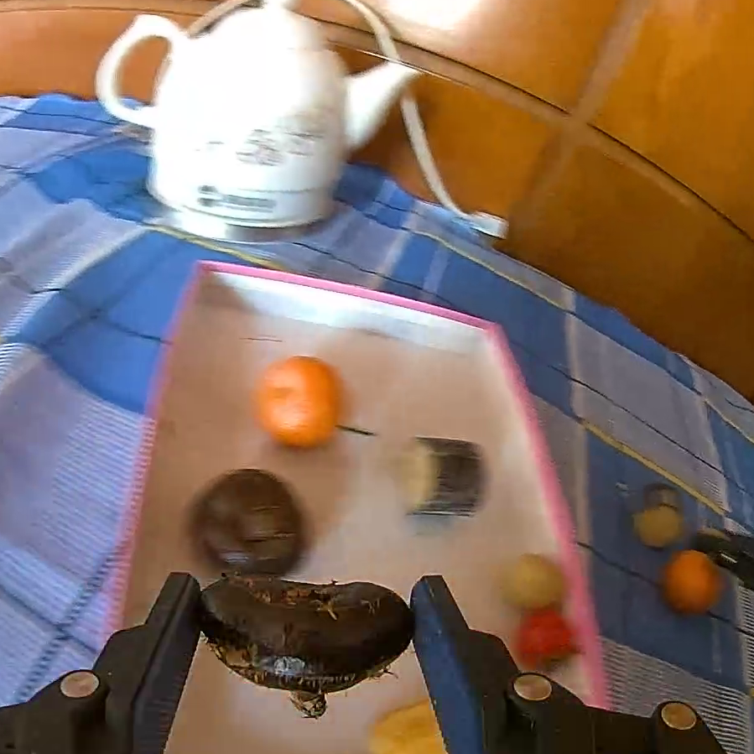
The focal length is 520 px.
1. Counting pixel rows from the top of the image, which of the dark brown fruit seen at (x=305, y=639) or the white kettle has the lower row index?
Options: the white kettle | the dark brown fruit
the white kettle
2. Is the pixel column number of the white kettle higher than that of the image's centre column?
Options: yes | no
no
